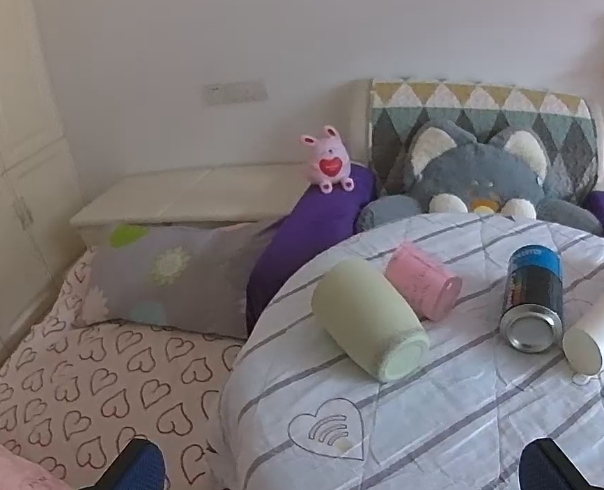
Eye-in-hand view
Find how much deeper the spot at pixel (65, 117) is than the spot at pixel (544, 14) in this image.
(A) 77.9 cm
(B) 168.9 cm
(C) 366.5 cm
A
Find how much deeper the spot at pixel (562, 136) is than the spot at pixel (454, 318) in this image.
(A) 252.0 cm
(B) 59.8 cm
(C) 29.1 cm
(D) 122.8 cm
B
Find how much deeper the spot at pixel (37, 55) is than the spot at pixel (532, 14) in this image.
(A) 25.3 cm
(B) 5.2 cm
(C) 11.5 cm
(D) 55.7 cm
D
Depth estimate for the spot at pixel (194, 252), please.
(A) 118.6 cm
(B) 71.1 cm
A
